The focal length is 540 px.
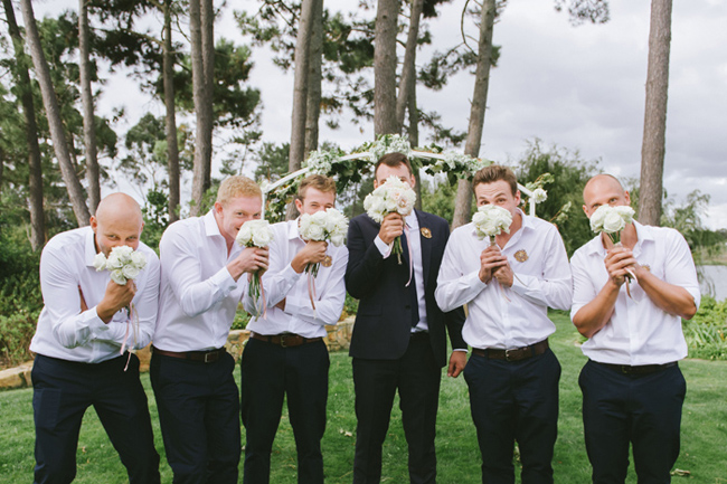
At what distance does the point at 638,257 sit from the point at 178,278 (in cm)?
286

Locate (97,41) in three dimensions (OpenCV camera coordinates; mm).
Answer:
(-9350, -7047, 18984)

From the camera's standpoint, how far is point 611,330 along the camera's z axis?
328 centimetres

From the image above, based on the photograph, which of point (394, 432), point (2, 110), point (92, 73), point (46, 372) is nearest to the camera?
point (46, 372)

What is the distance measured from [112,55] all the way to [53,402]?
64.2 feet

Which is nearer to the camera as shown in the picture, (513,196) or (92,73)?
(513,196)

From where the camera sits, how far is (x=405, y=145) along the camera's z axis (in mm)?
5320

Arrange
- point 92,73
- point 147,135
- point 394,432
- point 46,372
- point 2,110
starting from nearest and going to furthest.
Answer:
point 46,372 < point 394,432 < point 2,110 < point 92,73 < point 147,135

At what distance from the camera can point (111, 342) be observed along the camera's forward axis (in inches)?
126

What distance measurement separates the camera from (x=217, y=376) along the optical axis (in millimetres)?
3402

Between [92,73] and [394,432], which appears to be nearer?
[394,432]

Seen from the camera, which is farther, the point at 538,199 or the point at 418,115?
the point at 418,115

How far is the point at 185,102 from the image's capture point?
2159 centimetres

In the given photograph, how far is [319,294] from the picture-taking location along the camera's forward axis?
390 centimetres

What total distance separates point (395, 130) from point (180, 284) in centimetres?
560

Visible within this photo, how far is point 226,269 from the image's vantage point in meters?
3.24

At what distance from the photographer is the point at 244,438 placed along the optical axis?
5.65 m

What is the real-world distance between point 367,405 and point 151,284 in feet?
5.45

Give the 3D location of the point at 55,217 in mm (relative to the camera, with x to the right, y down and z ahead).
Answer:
(-22245, -1776, 38938)

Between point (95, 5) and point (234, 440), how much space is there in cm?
1917

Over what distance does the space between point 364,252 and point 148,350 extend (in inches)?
235

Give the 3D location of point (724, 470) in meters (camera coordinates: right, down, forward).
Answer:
(3.21, 2.03, 4.79)

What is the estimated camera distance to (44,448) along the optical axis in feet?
10.1
